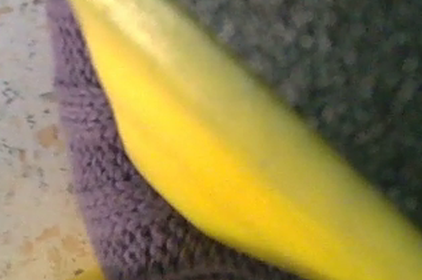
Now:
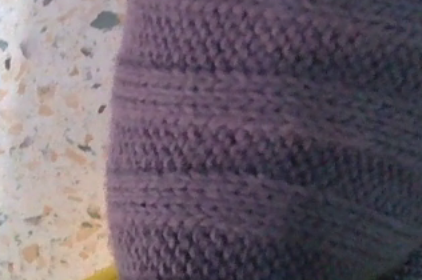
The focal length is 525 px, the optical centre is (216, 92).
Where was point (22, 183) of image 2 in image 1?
[35, 49]
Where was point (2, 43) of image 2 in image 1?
out of view
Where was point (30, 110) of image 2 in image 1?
out of view
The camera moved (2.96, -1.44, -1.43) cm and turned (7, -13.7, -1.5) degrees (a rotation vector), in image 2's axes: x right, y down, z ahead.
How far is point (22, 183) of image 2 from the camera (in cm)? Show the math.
In image 1: (35, 49)
Lens distortion: small
Without the rotation = (35, 49) rotated by (-7, 13.7, 1.5) degrees = (168, 111)
Parallax in x = 168 - 22 = 146 px
Pixels from centre = 168 - 216 = -48 px
Depth = (focal length × move right - pixels from centre × move ahead) / parallax = (525 × 2.96 - (-48) × (-1.43)) / 146 = (1554 - 68.64) / 146 = 1485.36 / 146 = 10.2 cm
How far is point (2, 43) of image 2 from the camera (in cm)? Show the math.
In image 1: out of view, so can't triangulate
Depth ≈ 9.6 cm
